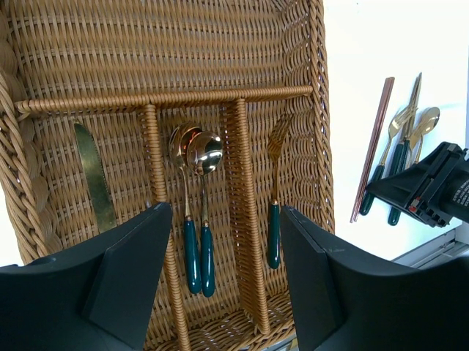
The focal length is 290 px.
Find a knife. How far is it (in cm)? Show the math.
Pixel: (90, 159)
Edges: (85, 178), (103, 173)
Apparent span = √((103 - 85)² + (178 - 173)²) = 19 px
Real span ≈ 1.6 cm
Distance from the camera = focal length · real span / apparent span = 290 · 1.6 / 19 = 24.4 cm
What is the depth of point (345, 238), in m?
0.439
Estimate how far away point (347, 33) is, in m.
0.390
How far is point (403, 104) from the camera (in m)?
0.462
